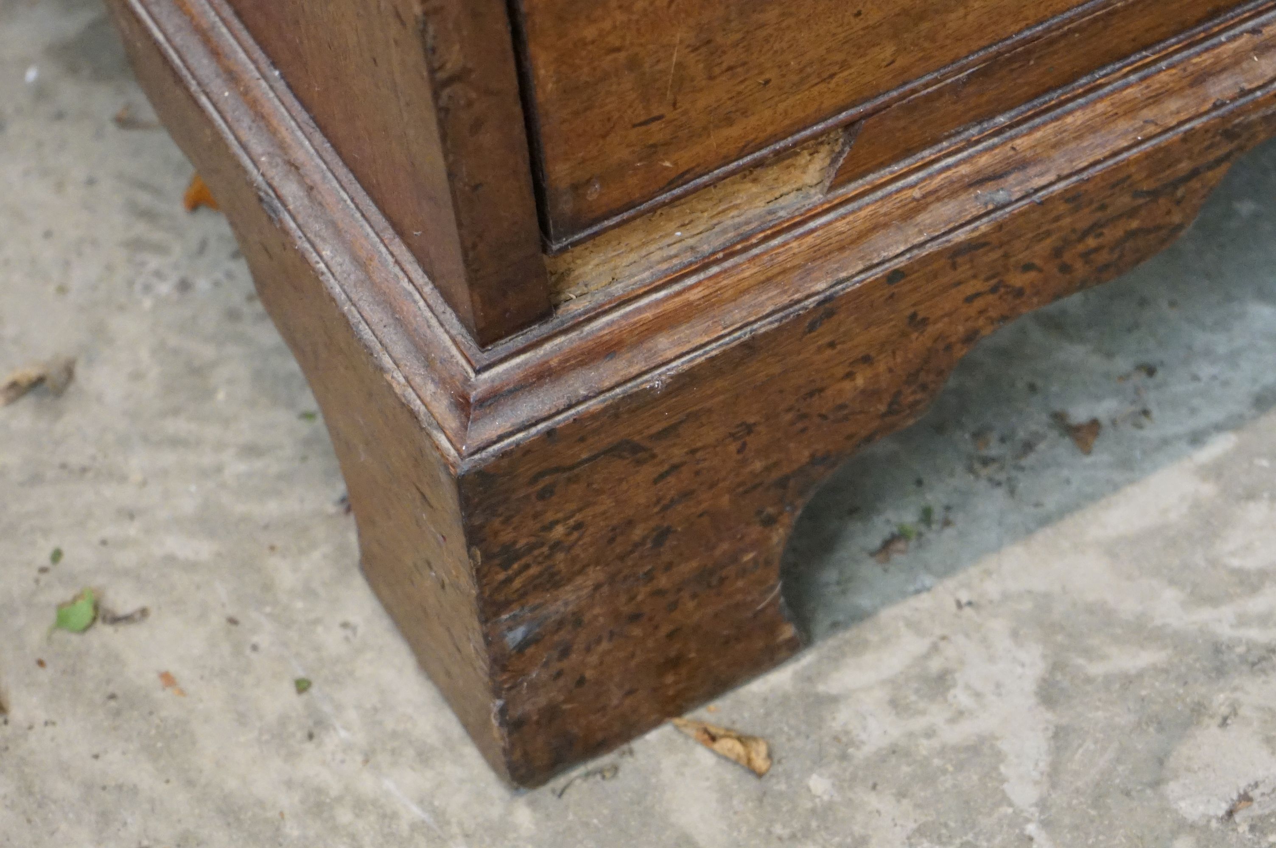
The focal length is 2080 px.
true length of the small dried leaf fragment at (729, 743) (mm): 31
